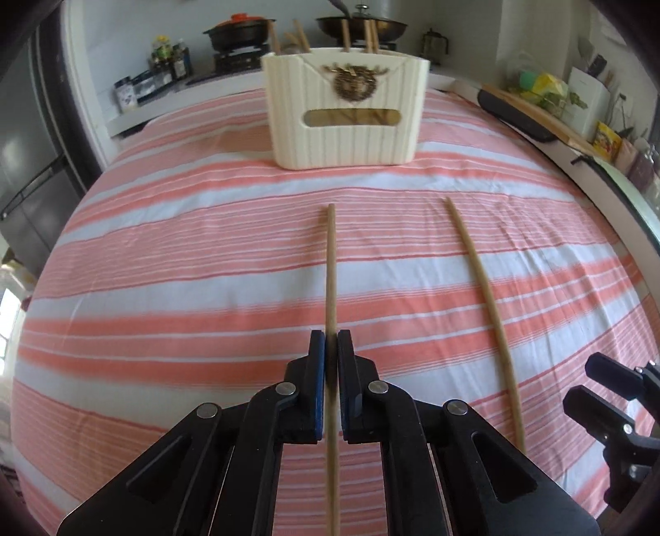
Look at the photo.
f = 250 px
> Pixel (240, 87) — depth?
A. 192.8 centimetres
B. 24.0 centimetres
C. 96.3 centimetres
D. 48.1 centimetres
D
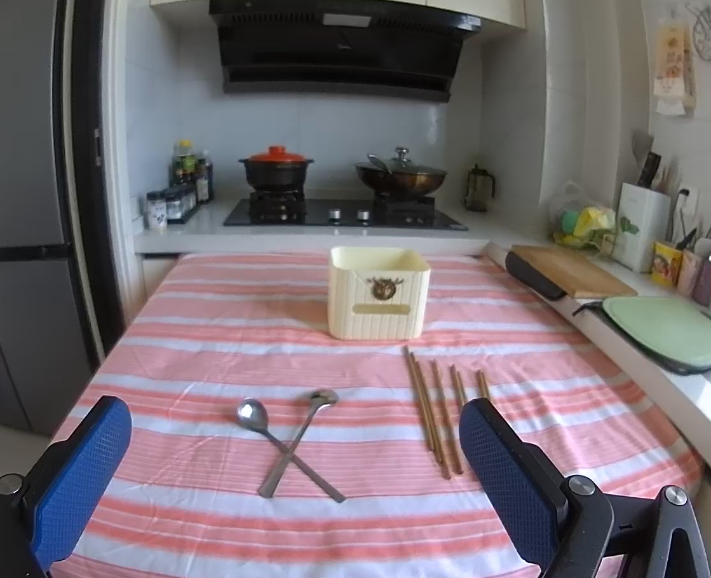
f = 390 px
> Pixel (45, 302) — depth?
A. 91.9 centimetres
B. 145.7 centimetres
A
